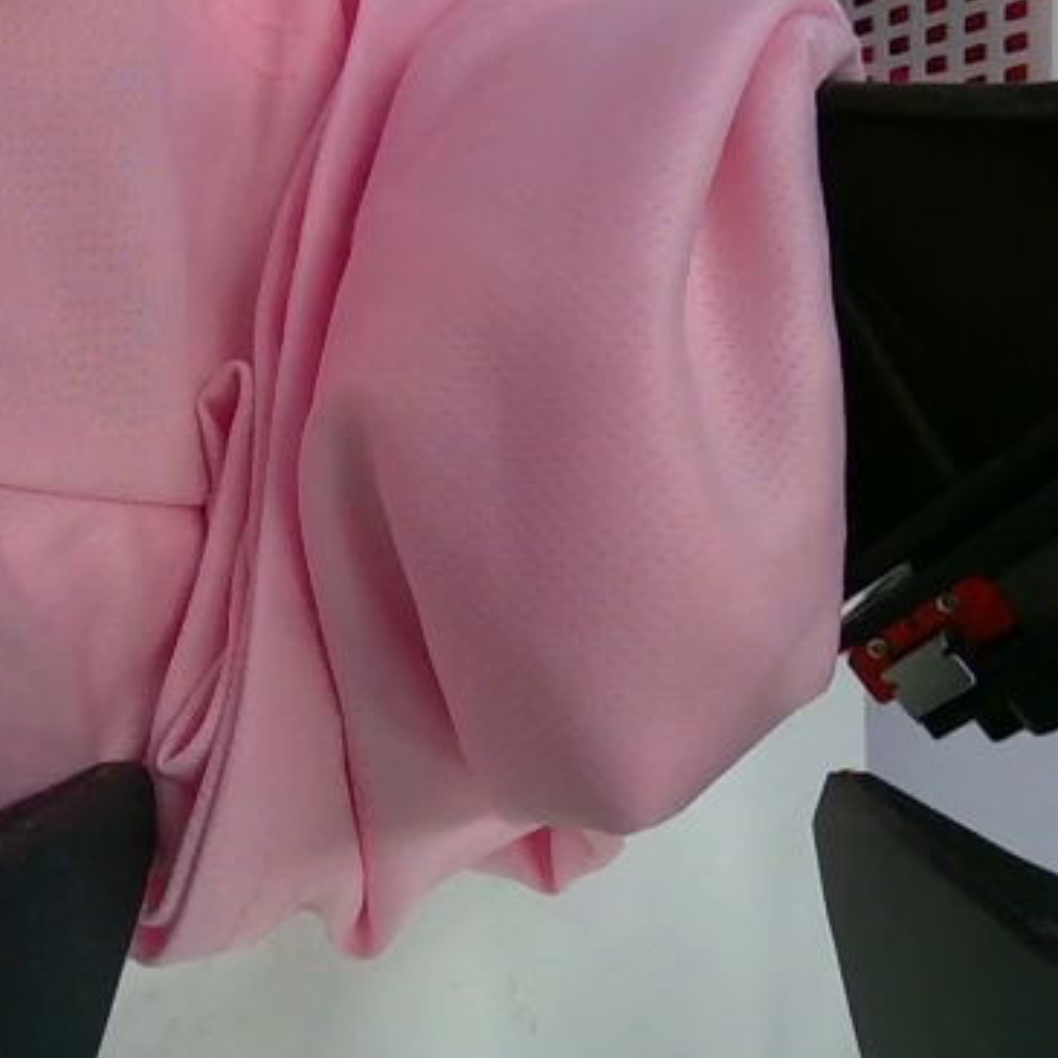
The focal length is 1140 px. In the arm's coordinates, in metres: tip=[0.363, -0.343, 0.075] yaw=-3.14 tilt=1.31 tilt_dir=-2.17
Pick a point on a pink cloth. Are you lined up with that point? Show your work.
Pink cloth: at (262, 372)
Going straight down, the gripper lands at: (379, 788)
Offset right in the image ≈ -0.013 m
Offset up in the image ≈ 0.056 m
Image right, in the arm's axes = (cos(yaw), sin(yaw)) = (cos(-3.14), sin(-3.14)) = (-1.000, -0.002)
Image up, in the arm's axes = (-sin(yaw), cos(yaw)) = (0.002, -1.000)
Move = offset right · image right + offset up · image up = -0.013 · (-1.000, -0.002) + 0.056 · (0.002, -1.000) = (0.013, -0.056) m
Target = tip + move = (0.363, -0.343) + (0.013, -0.056) = (0.376, -0.399) m
Distance to move = √(0.013² + (-0.056)²) = 0.057 m
Lined up (within 0.02 m)? 0.057 ≥ 0.02, so no
